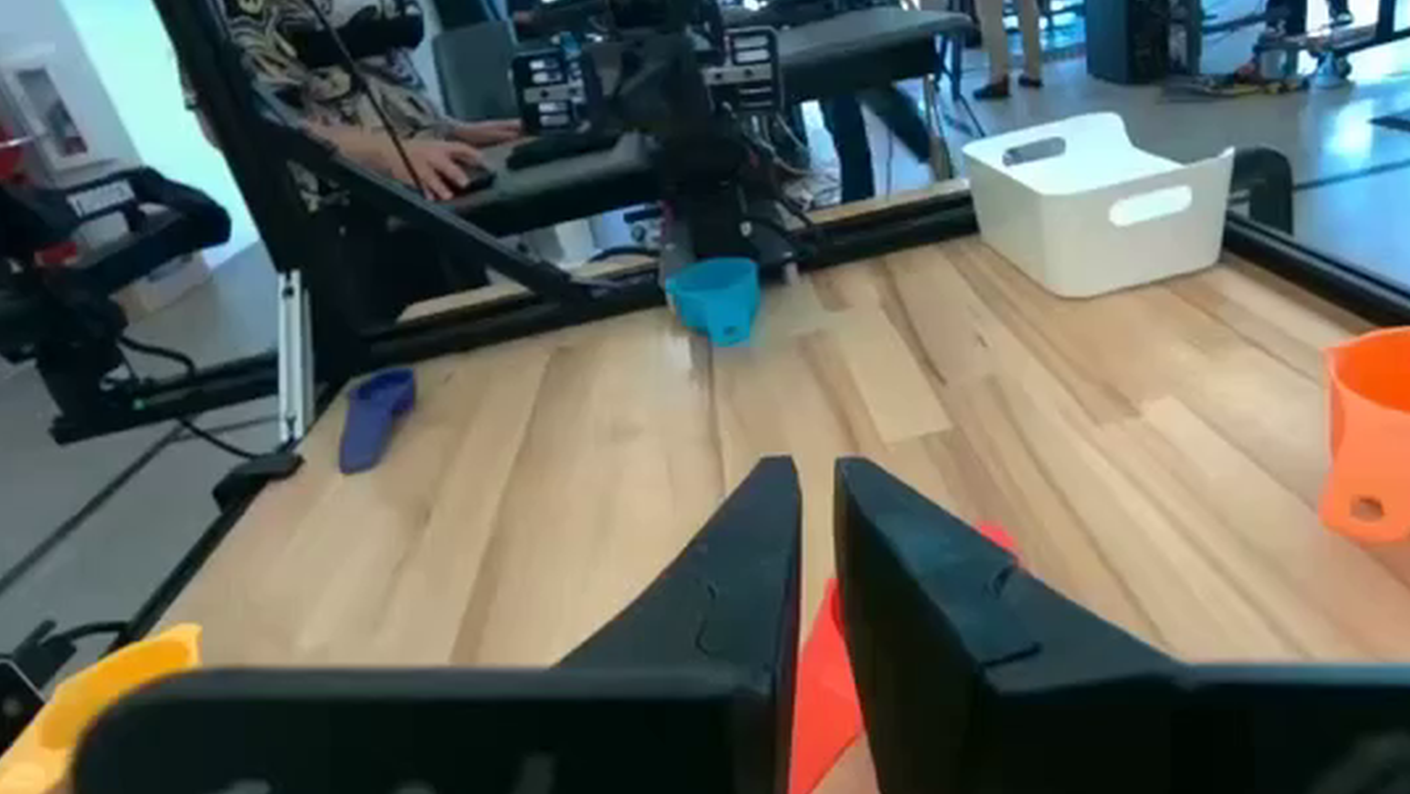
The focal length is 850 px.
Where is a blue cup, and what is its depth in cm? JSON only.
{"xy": [729, 308], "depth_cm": 64.5}
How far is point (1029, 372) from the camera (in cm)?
52.7
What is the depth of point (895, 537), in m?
0.082
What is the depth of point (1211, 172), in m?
0.568
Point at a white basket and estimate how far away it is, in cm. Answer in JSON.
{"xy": [1098, 214], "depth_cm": 57.2}
